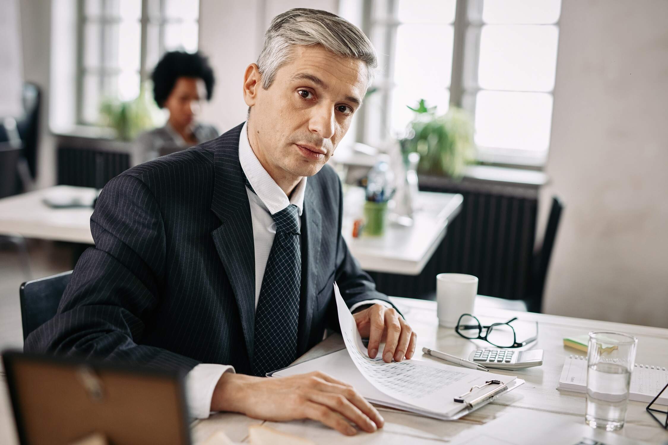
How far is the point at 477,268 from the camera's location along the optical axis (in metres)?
4.31

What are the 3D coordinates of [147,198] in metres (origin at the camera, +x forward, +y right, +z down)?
(1.15, -0.36, -0.05)

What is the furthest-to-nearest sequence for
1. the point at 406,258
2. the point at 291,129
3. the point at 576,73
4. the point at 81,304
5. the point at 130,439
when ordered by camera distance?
1. the point at 576,73
2. the point at 406,258
3. the point at 291,129
4. the point at 81,304
5. the point at 130,439

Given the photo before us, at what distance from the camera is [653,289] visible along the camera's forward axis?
153 inches

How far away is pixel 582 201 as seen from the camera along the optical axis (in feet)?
13.2

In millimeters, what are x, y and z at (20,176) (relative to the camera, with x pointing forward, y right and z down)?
(5582, -2914, -431)

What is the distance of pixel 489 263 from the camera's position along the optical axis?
4301 mm

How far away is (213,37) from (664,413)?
4.63 meters

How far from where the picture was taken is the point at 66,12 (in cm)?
575

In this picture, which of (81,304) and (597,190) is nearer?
(81,304)

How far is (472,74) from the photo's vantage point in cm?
470

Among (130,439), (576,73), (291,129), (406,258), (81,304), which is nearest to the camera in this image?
(130,439)

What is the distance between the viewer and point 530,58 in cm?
451

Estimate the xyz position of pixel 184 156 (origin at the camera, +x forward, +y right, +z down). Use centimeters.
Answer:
(128, -32, -14)

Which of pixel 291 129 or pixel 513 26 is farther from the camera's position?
pixel 513 26

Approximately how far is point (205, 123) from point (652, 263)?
319 cm

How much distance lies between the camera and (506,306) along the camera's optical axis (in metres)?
2.83

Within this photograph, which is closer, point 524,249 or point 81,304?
point 81,304

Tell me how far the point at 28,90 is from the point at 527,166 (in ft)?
14.6

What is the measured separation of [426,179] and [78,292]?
3703 millimetres

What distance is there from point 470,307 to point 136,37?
16.9ft

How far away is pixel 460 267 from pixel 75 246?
2.56m

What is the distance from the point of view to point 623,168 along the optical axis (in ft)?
12.8
